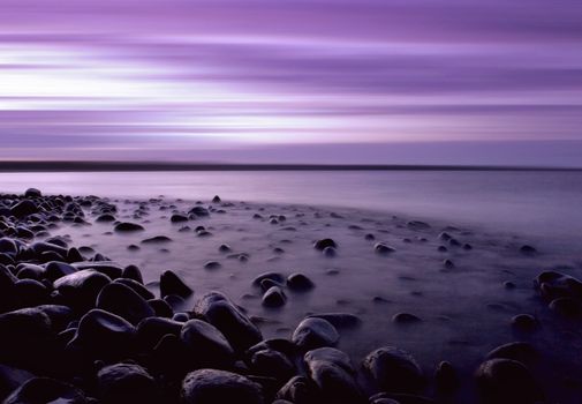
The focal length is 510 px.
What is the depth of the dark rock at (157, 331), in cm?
289.6
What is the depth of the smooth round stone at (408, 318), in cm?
380.1
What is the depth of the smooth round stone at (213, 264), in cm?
564.8
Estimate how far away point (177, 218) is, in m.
9.828
